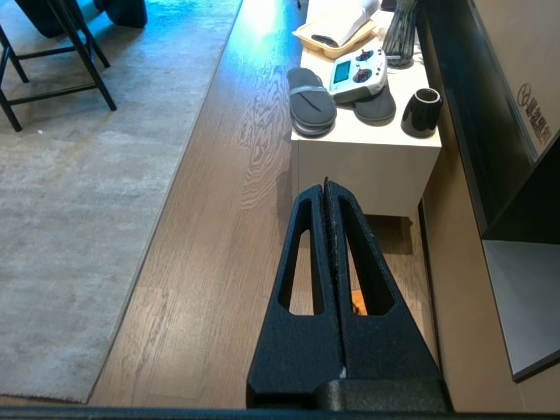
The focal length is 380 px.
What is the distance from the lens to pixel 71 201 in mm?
1375

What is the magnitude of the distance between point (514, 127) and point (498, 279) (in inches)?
11.73

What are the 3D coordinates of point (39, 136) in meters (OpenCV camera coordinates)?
(-1.011, -0.309, 1.595)

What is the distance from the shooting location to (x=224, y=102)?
67.02 inches

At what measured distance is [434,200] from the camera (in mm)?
1124

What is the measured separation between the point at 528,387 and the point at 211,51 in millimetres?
1932

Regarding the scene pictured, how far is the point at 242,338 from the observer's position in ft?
3.436

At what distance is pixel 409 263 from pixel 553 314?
1.693 ft

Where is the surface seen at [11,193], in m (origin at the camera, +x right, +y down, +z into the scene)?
(-0.994, -0.060, 1.406)

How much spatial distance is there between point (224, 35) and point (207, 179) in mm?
1073

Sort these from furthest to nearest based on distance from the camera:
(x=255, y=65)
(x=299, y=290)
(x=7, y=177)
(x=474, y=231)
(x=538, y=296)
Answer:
(x=255, y=65) → (x=7, y=177) → (x=299, y=290) → (x=474, y=231) → (x=538, y=296)

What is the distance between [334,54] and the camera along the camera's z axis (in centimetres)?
113.6

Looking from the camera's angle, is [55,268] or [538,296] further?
[55,268]

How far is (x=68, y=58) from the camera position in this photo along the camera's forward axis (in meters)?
1.969

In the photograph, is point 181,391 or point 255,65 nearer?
point 181,391

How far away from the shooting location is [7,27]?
218.9cm

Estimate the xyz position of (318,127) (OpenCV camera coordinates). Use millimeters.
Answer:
(96, -207, 935)

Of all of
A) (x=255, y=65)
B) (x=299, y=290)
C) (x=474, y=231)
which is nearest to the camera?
(x=474, y=231)

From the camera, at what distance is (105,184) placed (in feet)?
4.647

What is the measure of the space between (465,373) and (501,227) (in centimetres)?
33.2

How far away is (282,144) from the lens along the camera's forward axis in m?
1.526

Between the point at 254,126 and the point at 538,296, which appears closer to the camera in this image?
the point at 538,296

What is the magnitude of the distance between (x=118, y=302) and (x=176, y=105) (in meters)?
0.935
